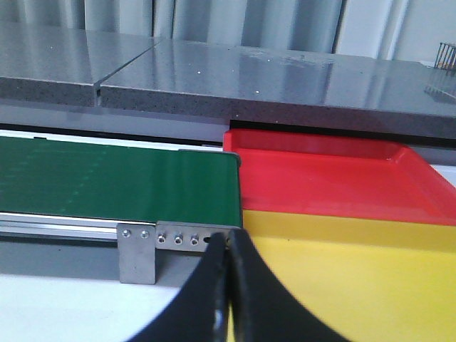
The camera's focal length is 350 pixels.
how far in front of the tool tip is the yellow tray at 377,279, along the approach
7.9 inches
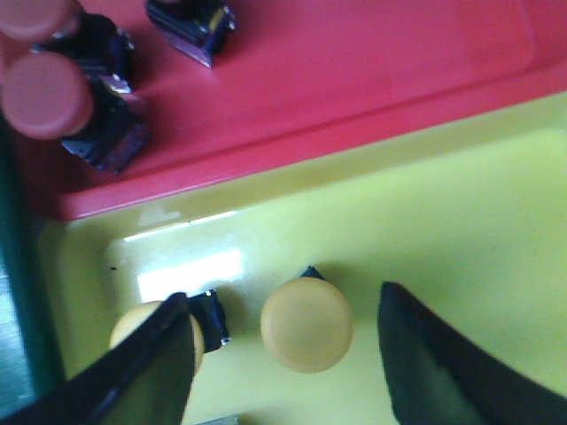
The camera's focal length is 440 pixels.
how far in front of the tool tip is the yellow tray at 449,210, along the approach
5.3 inches
